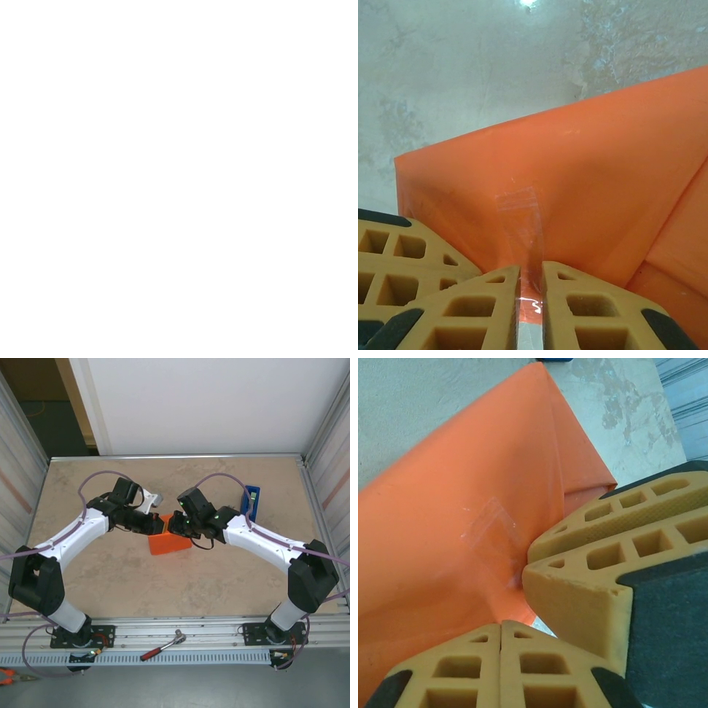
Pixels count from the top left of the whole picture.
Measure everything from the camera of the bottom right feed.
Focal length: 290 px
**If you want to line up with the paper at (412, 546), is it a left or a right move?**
Left, judging by the image.

